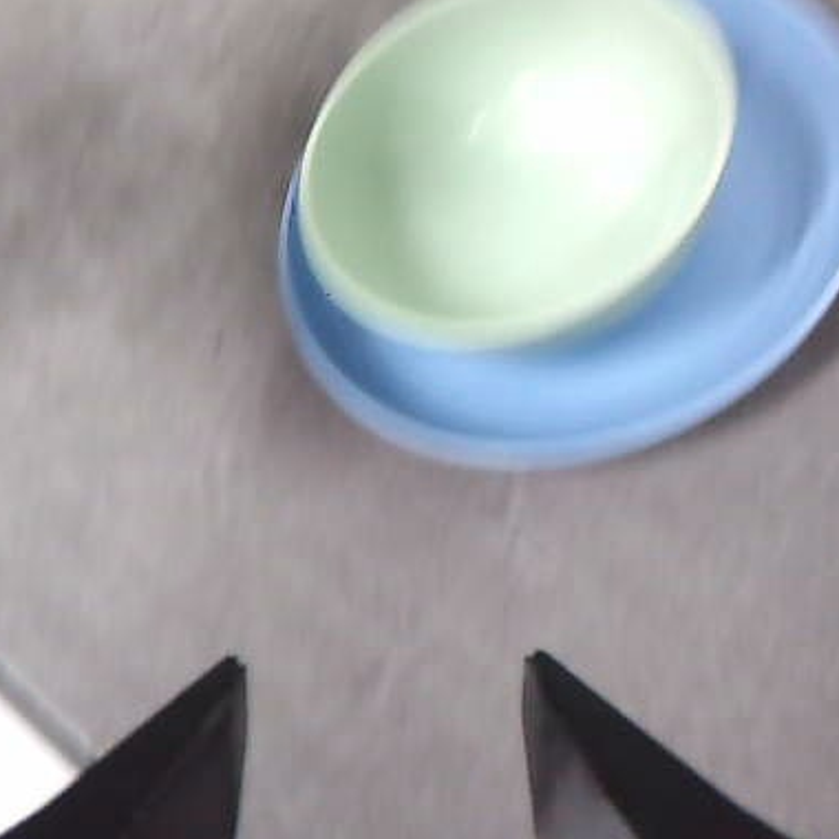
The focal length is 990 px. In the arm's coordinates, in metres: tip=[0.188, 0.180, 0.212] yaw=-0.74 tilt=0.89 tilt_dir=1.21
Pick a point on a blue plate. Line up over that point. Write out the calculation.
Blue plate: at (599, 396)
Where the gripper would land: (659, 818)
Gap right in the image ≈ -0.003 m
Gap up in the image ≈ 0.128 m
Image right, in the arm's axes = (cos(yaw), sin(yaw)) = (cos(-0.74), sin(-0.74)) = (0.738, -0.674)
Image up, in the arm's axes = (-sin(yaw), cos(yaw)) = (0.674, 0.738)
Move = gap right × image right + gap up × image up = -0.003 × (0.738, -0.674) + 0.128 × (0.674, 0.738) = (0.084, 0.096) m
Target = tip + move = (0.188, 0.180) + (0.084, 0.096) = (0.272, 0.276) m
Length of the move = √(0.084² + 0.096²) = 0.128 m
Lined up already (within 0.02 m)? 0.128 ≥ 0.02, so no
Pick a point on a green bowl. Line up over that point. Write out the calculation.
Green bowl: at (517, 153)
Where the gripper would land: (659, 818)
Gap right in the image ≈ -0.022 m
Gap up in the image ≈ 0.225 m
Image right, in the arm's axes = (cos(yaw), sin(yaw)) = (cos(-0.74), sin(-0.74)) = (0.738, -0.674)
Image up, in the arm's axes = (-sin(yaw), cos(yaw)) = (0.674, 0.738)
Move = gap right × image right + gap up × image up = -0.022 × (0.738, -0.674) + 0.225 × (0.674, 0.738) = (0.135, 0.181) m
Target = tip + move = (0.188, 0.180) + (0.135, 0.181) = (0.323, 0.361) m
Length of the move = √(0.135² + 0.181²) = 0.226 m
Lined up already (within 0.02 m)? 0.226 ≥ 0.02, so no
